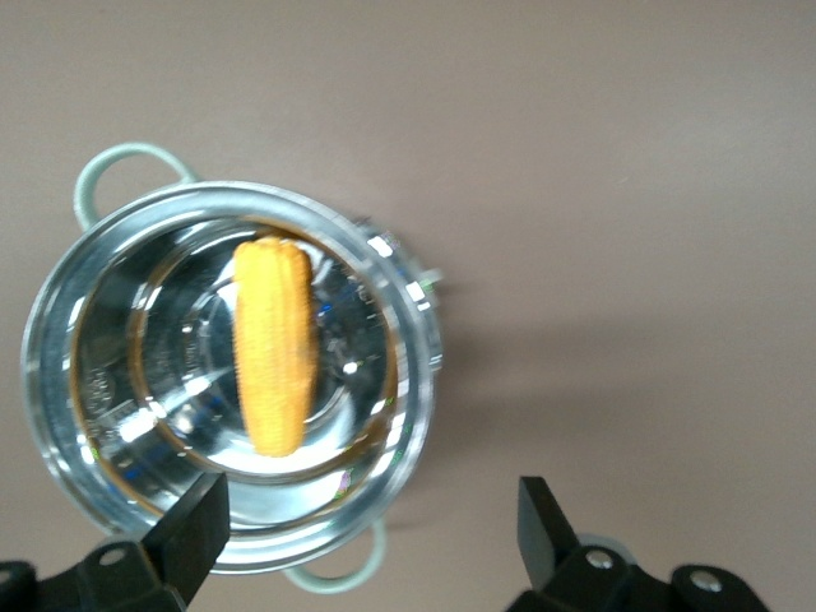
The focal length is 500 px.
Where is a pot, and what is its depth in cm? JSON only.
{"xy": [416, 332], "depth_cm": 26.8}
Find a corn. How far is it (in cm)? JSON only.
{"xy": [274, 346], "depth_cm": 32.6}
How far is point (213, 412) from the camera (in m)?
0.36
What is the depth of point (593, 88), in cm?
41.3
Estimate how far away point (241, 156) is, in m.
0.41
